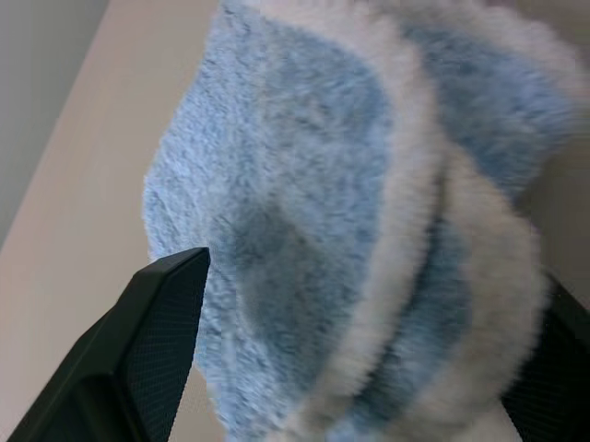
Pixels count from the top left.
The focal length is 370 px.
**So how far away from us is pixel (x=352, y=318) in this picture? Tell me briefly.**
Along the camera's viewing axis, pixel (x=352, y=318) is 8 cm out.

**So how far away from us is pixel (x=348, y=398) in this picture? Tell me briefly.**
Along the camera's viewing axis, pixel (x=348, y=398) is 7 cm out.

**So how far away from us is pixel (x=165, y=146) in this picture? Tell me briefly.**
Along the camera's viewing axis, pixel (x=165, y=146) is 13 cm out.

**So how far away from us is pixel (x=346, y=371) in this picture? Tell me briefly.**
Along the camera's viewing axis, pixel (x=346, y=371) is 7 cm out.

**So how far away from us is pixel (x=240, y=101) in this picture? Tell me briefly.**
Along the camera's viewing axis, pixel (x=240, y=101) is 10 cm out.

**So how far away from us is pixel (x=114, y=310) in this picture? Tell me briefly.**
Along the camera's viewing axis, pixel (x=114, y=310) is 7 cm out.

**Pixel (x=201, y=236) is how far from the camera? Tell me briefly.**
Pixel (x=201, y=236) has a depth from the camera of 11 cm.

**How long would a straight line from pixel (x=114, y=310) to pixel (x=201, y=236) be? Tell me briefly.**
The real-world distance between pixel (x=114, y=310) and pixel (x=201, y=236) is approximately 5 cm.

